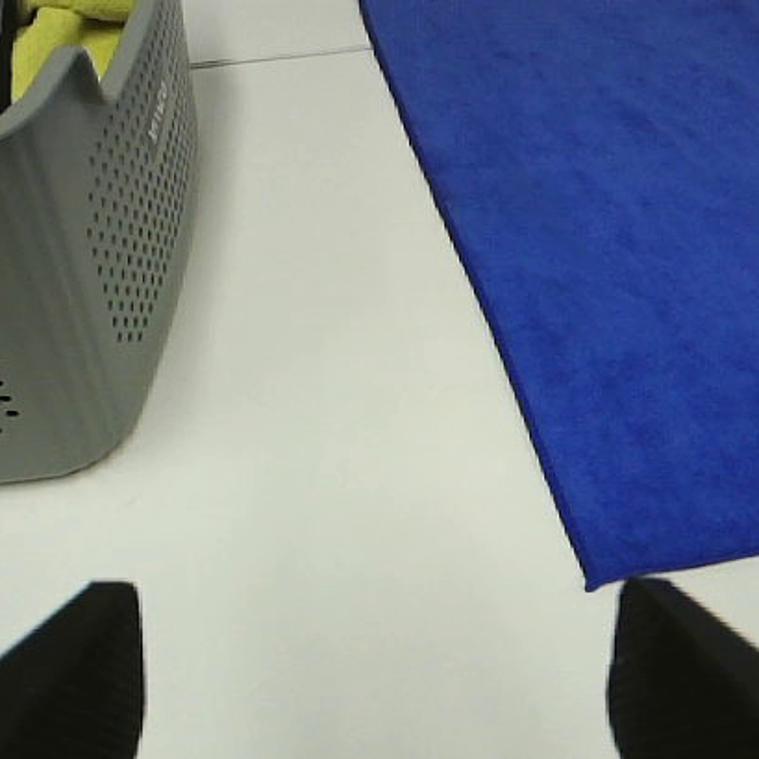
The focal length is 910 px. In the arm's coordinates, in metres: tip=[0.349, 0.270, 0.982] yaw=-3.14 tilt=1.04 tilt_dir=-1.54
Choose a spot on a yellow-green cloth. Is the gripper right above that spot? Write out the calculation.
Yellow-green cloth: pixel (65, 28)
Where the gripper would land: below the image
Offset right in the image ≈ -0.158 m
Offset up in the image ≈ 0.385 m
Image right, in the arm's axes = (cos(yaw), sin(yaw)) = (cos(-3.14), sin(-3.14)) = (-1.000, -0.002)
Image up, in the arm's axes = (-sin(yaw), cos(yaw)) = (0.002, -1.000)
Move = offset right × image right + offset up × image up = -0.158 × (-1.000, -0.002) + 0.385 × (0.002, -1.000) = (0.159, -0.385) m
Goal = tip + move = (0.349, 0.270) + (0.159, -0.385) = (0.508, -0.115) m
Length of the move = √(0.159² + (-0.385)²) = 0.417 m
Lined up (within 0.02 m)? 0.417 ≥ 0.02, so no
